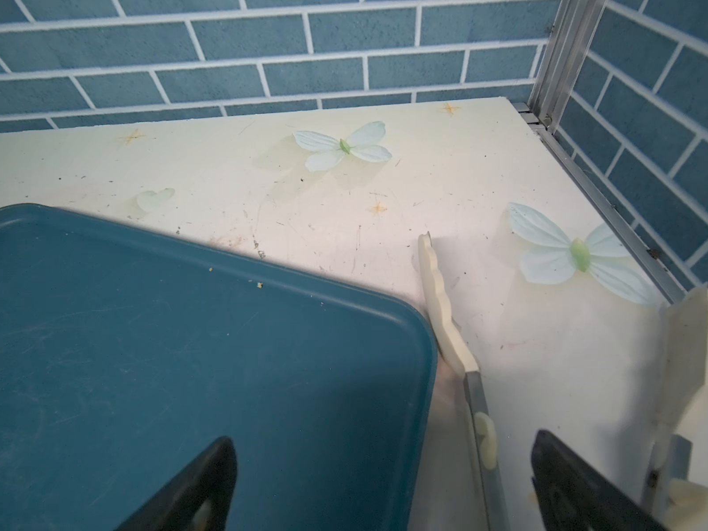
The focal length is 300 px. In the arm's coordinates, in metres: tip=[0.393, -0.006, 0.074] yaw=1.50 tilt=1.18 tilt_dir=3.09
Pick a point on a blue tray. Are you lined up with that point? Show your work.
Blue tray: pixel (125, 349)
Spot straight below the gripper: (379, 481)
Gap right in the picture ≈ -0.148 m
Gap up in the picture ≈ 0.063 m
Picture right, in the arm's axes = (cos(yaw), sin(yaw)) = (cos(1.50), sin(1.50)) = (0.071, 0.997)
Picture up, in the arm's axes = (-sin(yaw), cos(yaw)) = (-0.997, 0.071)
Move = gap right × picture right + gap up × picture up = -0.148 × (0.071, 0.997) + 0.063 × (-0.997, 0.071) = (-0.073, -0.143) m
Target = tip + move = (0.393, -0.006) + (-0.073, -0.143) = (0.320, -0.149) m
Length of the move = √((-0.073)² + (-0.143)²) = 0.161 m
Lined up (within 0.02 m)? 0.161 ≥ 0.02, so no
